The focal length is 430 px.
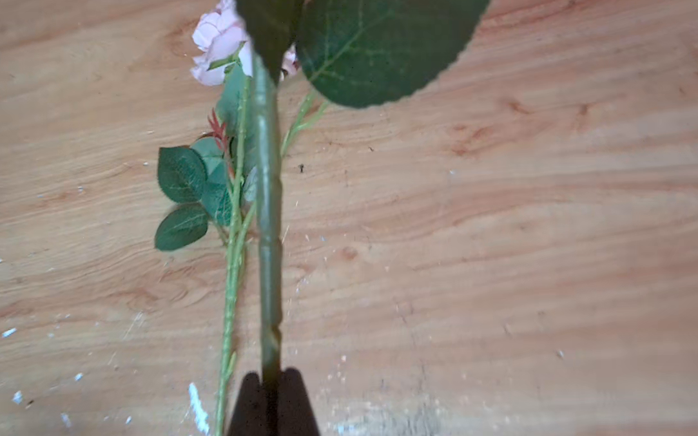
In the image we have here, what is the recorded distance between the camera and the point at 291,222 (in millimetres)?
299

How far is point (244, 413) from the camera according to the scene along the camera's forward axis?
0.272 ft

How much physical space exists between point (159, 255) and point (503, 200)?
234 mm

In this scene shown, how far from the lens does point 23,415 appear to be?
0.962 ft

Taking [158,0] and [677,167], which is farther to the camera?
[158,0]

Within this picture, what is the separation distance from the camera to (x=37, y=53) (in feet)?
1.08

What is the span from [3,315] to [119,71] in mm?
198

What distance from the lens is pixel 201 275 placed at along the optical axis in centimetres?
29.8

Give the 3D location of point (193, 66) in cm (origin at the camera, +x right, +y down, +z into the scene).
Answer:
(-12.4, -11.3, 31.7)

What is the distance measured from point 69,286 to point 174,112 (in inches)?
5.71

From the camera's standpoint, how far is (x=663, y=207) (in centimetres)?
28.8

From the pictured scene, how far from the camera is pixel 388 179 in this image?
29.8 centimetres

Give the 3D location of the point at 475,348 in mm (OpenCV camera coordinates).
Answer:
(70, 68, 285)

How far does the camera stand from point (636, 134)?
293 mm

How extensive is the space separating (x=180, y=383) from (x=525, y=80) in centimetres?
29.5

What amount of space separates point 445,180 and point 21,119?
345mm

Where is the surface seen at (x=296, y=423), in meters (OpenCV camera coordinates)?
(-0.010, 0.033, 0.081)

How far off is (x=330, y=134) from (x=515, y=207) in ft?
0.41

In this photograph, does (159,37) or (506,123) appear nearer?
(506,123)

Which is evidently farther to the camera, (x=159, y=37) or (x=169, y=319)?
(x=159, y=37)

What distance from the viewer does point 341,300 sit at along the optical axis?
0.957 feet
